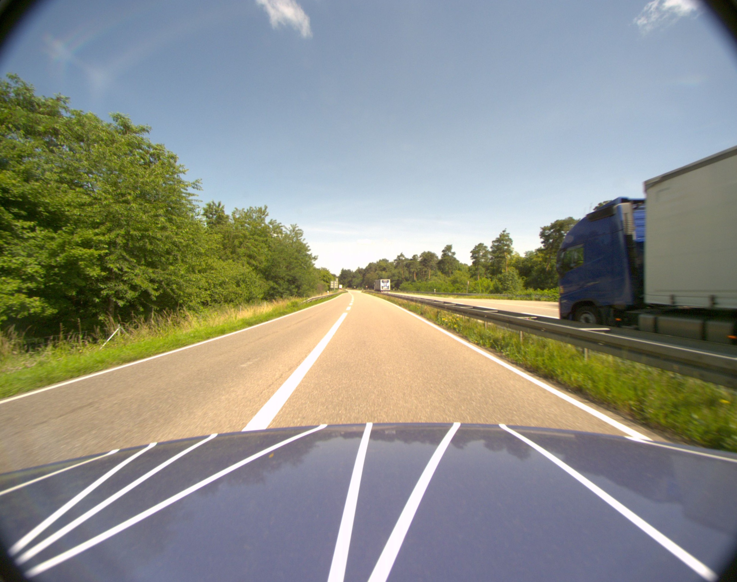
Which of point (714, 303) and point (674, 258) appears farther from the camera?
point (674, 258)

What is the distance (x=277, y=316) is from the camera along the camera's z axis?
15509mm

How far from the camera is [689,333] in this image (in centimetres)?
554

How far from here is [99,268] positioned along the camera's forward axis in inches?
412

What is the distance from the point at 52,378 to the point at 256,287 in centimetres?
3010

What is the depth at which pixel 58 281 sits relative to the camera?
27.0ft

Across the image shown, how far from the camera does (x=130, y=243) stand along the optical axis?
36.8 feet

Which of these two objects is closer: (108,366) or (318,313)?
(108,366)

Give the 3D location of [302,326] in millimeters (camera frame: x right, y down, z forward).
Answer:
(-3181, 1517, 12207)

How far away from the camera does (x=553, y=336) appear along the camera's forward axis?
19.6 feet

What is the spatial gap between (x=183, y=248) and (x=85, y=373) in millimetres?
10594

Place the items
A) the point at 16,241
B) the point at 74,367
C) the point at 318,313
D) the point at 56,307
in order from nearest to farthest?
the point at 74,367 < the point at 16,241 < the point at 56,307 < the point at 318,313

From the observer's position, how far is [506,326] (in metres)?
7.95

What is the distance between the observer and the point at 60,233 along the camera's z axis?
29.4ft

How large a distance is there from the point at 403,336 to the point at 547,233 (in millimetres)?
64132

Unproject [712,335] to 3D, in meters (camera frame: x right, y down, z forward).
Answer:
(6.93, 0.84, 5.24)

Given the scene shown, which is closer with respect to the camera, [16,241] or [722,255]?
[722,255]

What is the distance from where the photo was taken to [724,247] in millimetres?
5439

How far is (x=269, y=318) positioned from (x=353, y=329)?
6.08m

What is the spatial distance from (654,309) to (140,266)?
1801 cm

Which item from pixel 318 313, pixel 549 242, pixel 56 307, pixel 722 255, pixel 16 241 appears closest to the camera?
pixel 722 255

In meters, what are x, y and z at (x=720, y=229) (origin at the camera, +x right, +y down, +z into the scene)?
(7.42, -1.37, 5.48)

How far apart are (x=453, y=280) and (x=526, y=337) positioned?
71479 millimetres
